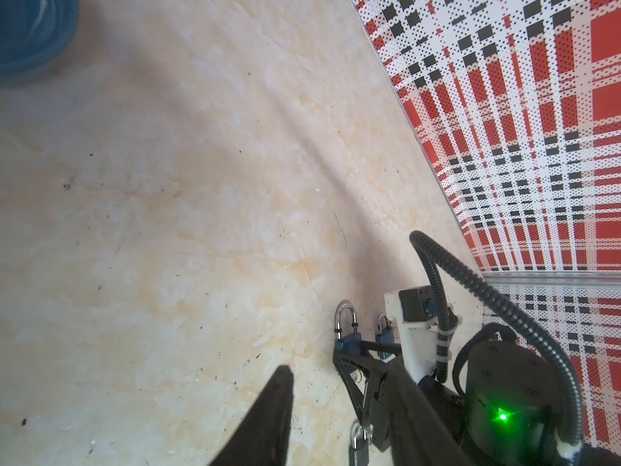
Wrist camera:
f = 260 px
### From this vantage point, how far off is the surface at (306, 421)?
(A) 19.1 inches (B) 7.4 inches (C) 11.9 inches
C

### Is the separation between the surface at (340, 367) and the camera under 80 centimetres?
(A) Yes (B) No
A

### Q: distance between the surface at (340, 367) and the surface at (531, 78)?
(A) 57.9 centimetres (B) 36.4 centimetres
A

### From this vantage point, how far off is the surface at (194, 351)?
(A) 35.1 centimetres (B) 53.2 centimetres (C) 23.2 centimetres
C

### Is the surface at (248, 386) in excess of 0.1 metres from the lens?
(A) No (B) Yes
B

